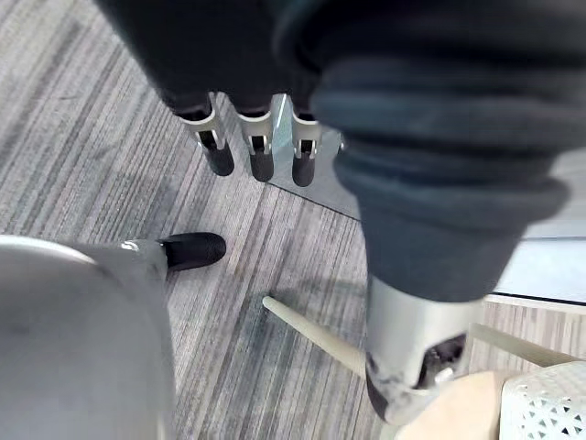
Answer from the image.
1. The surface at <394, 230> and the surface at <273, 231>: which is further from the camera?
the surface at <273, 231>
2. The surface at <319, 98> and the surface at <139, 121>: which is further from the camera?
the surface at <139, 121>
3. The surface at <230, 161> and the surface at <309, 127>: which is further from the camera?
the surface at <230, 161>
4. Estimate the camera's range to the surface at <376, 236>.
6.5 centimetres
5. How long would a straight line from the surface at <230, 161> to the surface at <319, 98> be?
13.7 centimetres
